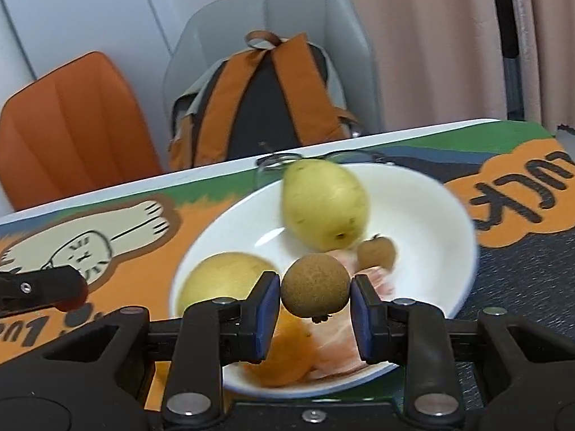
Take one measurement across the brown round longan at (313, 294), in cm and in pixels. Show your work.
Actual size ≈ 2.3 cm
Edge pixels: (306, 318), (326, 254)
Apparent size = √((326 - 306)² + (318 - 254)²) = 67 px
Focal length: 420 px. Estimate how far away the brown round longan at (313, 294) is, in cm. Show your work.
Distance = focal length · actual size / apparent size = 420 · 2.3 / 67 = 14.4 cm
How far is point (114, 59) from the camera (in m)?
1.052
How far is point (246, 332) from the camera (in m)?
0.096
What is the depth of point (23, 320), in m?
0.353
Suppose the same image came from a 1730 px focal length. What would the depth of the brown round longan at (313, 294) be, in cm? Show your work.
Distance = focal length · actual size / apparent size = 1730 · 2.3 / 67 = 59.4 cm
